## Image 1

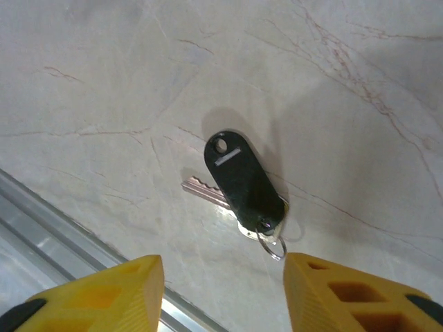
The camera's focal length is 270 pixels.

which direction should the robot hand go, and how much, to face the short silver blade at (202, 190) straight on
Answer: 0.9 centimetres to the left / 0.3 centimetres up
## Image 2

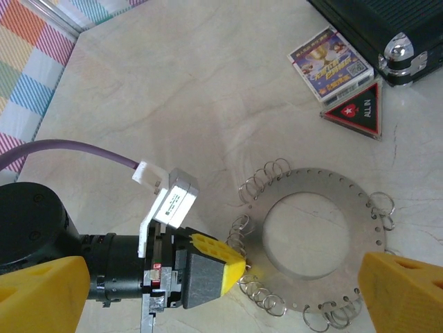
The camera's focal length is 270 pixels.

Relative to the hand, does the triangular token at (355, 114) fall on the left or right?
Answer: right
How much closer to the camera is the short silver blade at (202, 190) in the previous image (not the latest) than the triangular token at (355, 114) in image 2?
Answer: 14.5 centimetres
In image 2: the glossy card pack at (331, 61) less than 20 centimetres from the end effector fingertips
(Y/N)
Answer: N
